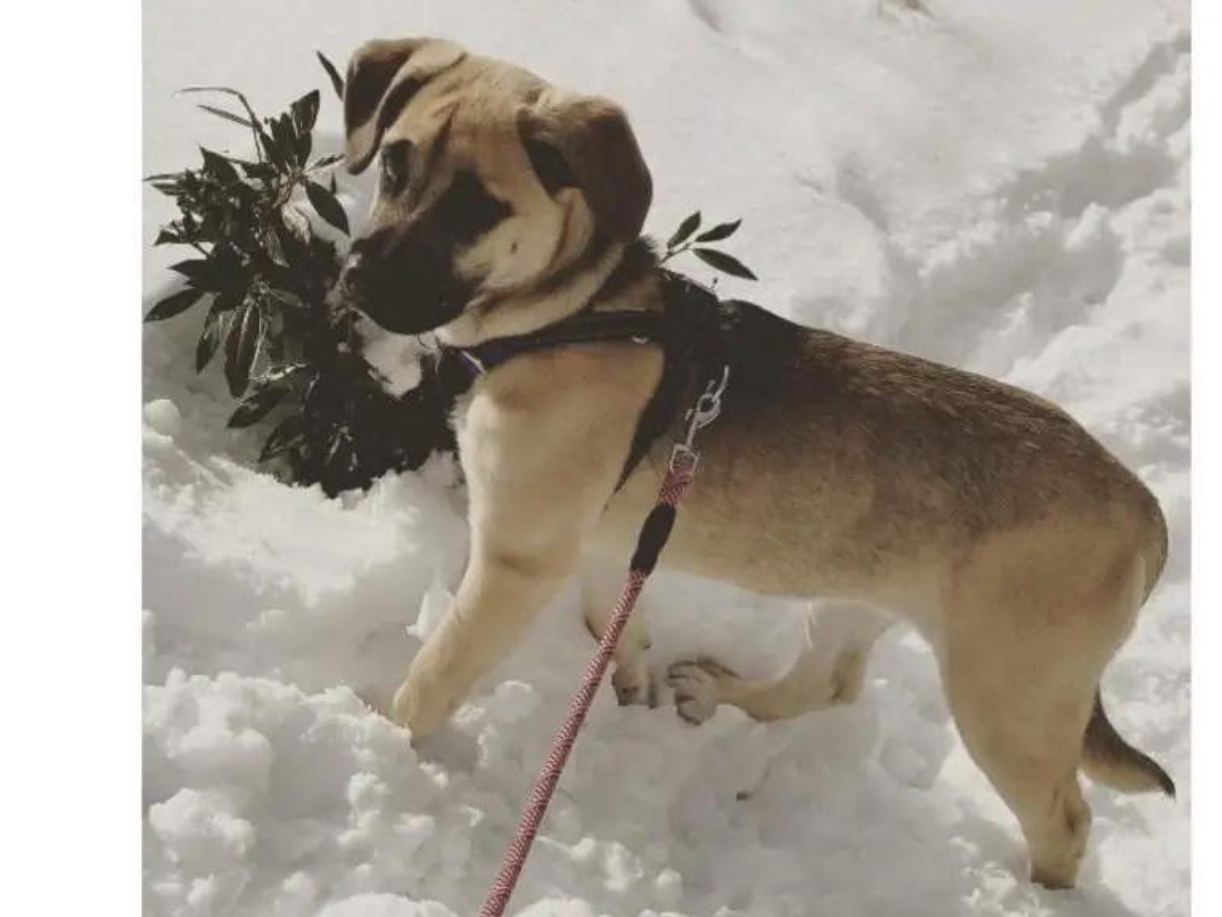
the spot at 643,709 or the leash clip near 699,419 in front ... leash clip near 699,419
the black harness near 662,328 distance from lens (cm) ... 94.9
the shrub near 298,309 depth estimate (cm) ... 105.4
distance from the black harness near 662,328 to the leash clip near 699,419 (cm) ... 5.7
